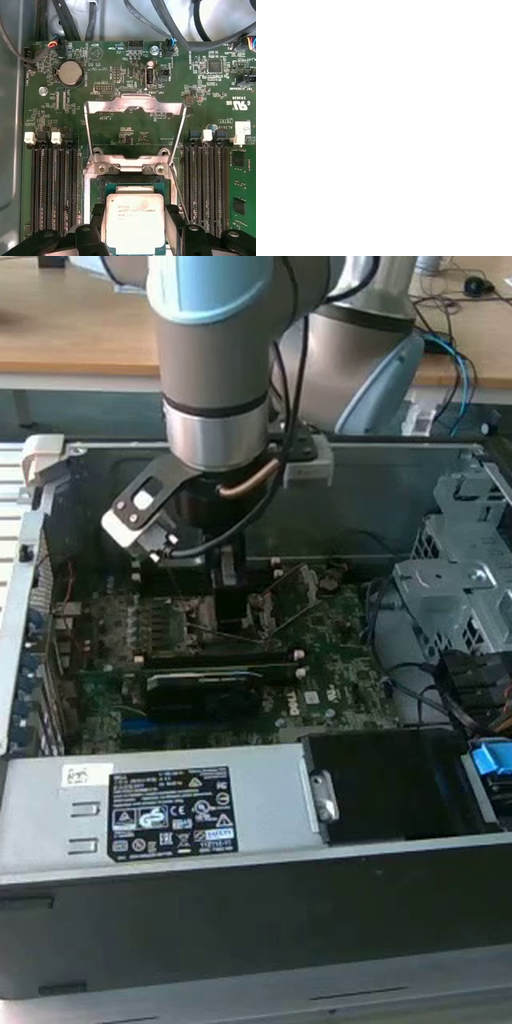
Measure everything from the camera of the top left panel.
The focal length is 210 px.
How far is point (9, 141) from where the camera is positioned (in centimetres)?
15.9

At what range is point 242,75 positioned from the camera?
0.601ft

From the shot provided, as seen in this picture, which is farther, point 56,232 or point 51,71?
point 51,71

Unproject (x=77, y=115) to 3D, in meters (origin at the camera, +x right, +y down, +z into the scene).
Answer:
(-0.042, -0.010, 0.177)

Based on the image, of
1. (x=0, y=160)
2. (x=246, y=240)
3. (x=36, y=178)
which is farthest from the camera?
(x=36, y=178)

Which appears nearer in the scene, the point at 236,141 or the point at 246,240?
the point at 246,240

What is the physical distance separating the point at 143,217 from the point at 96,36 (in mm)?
163

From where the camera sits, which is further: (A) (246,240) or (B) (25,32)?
(B) (25,32)

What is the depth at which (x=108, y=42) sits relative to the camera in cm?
18.2

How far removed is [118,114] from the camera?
7.01 inches

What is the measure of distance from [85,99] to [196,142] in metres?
0.097

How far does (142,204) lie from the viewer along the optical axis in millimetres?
156

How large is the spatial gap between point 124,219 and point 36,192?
0.075 meters

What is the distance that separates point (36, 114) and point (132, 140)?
0.084 meters

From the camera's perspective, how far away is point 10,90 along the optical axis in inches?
6.35

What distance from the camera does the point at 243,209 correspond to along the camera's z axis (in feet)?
0.496

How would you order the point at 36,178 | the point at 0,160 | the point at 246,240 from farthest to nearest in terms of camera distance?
1. the point at 36,178
2. the point at 0,160
3. the point at 246,240

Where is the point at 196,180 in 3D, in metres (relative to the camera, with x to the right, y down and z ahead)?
(0.056, 0.043, 0.173)

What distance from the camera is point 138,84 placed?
18.0 cm

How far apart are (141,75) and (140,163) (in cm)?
7.4

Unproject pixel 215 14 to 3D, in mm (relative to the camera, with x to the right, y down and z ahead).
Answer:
(83, -107, 201)

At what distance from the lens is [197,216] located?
0.171 meters

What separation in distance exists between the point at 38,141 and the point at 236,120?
0.164m
